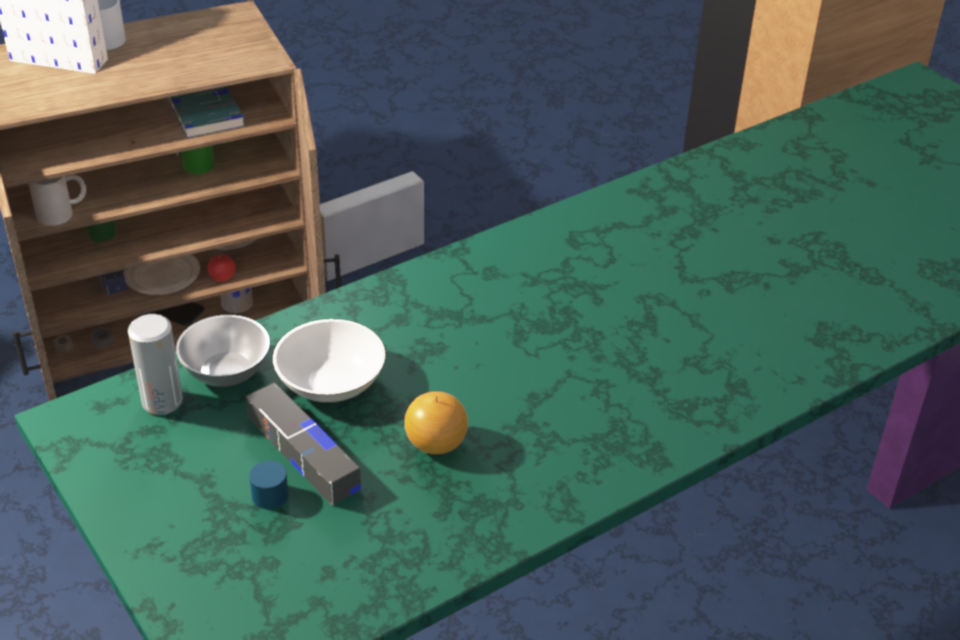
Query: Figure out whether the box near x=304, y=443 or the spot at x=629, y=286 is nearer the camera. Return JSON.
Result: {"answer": "box near x=304, y=443"}
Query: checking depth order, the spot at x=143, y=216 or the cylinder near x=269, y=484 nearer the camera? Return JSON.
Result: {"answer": "cylinder near x=269, y=484"}
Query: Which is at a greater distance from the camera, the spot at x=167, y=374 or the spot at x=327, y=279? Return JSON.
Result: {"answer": "spot at x=327, y=279"}
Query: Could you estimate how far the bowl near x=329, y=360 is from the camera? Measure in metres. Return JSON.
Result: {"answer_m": 1.88}
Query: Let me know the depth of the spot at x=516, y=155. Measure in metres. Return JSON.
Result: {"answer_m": 3.84}
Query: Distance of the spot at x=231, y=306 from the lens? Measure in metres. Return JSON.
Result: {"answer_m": 3.26}
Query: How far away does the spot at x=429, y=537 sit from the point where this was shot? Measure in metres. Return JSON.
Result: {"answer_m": 1.65}
